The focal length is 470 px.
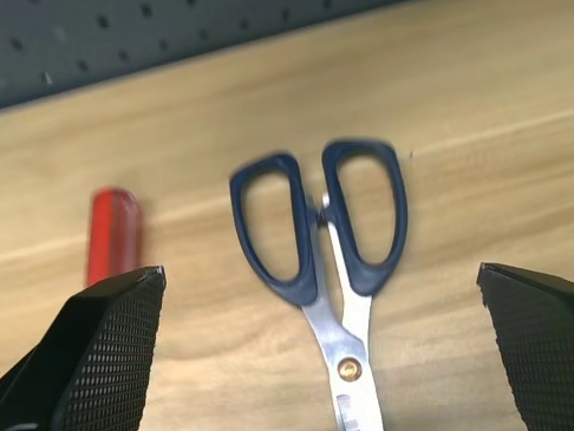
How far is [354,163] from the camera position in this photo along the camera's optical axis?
23.3cm

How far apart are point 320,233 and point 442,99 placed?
0.10 m

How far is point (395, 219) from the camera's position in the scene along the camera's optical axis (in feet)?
0.72

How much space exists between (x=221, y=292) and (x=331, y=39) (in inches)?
6.17

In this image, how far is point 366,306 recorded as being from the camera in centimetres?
19.8

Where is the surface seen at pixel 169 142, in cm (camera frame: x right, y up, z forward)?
(-6.4, 4.0, 25.5)

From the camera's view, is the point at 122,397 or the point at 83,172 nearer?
the point at 122,397

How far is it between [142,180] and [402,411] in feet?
0.56

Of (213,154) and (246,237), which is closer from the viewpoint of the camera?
(246,237)

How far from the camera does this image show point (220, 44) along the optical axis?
0.27 meters

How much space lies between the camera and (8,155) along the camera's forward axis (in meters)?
0.27

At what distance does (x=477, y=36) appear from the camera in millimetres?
257

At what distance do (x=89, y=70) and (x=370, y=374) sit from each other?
0.23m

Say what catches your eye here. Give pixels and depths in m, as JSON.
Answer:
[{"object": "small red-handled screwdriver", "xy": [112, 232], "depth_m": 0.218}]

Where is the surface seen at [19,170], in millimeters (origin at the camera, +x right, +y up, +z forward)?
(-152, 25, 263)

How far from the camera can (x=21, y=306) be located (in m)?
0.23

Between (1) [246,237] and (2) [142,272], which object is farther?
(1) [246,237]

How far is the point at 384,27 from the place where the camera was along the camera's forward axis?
26.7 centimetres
